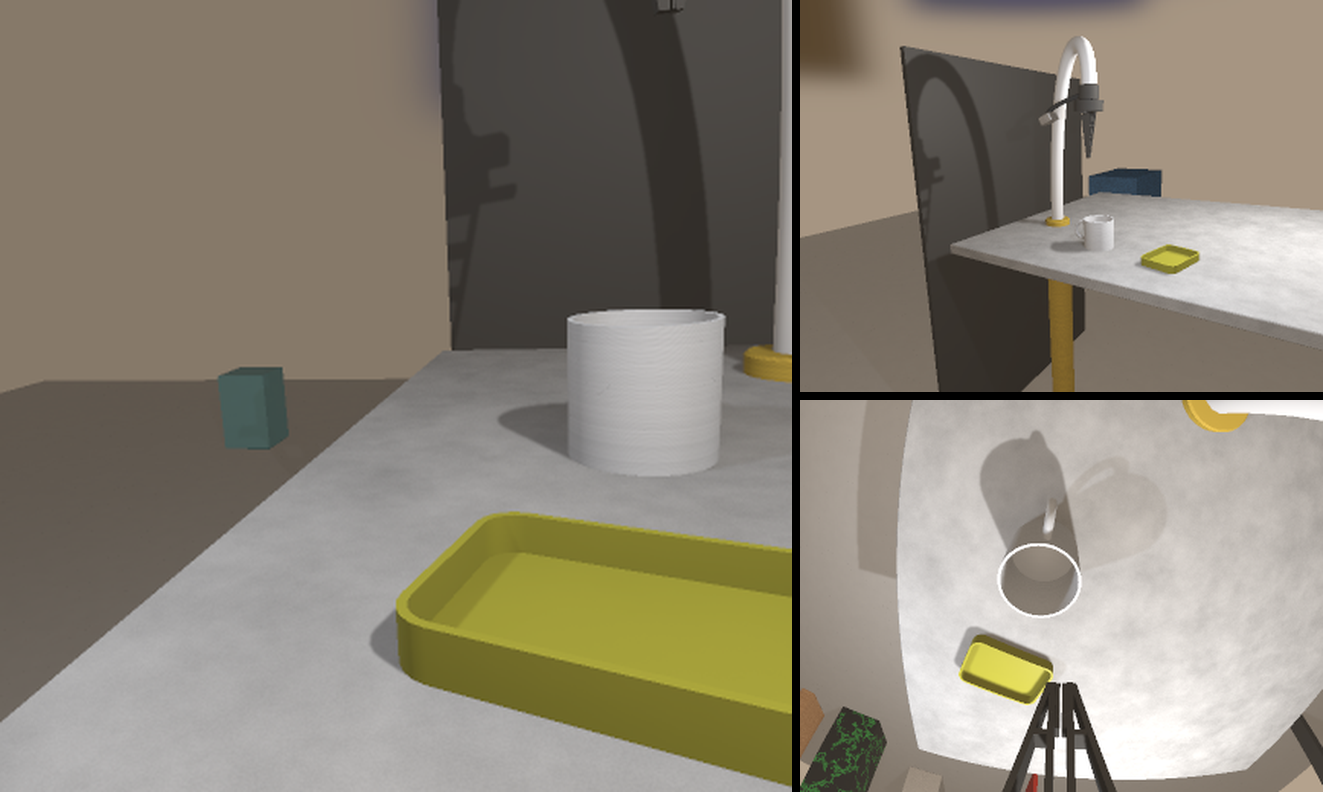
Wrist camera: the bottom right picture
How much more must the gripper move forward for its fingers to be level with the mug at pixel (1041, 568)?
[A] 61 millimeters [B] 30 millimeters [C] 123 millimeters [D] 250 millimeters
D

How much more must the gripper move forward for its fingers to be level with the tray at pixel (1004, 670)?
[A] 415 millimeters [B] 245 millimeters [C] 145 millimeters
B

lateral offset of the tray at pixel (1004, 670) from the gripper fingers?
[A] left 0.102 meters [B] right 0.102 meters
A

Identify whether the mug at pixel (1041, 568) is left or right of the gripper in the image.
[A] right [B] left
B

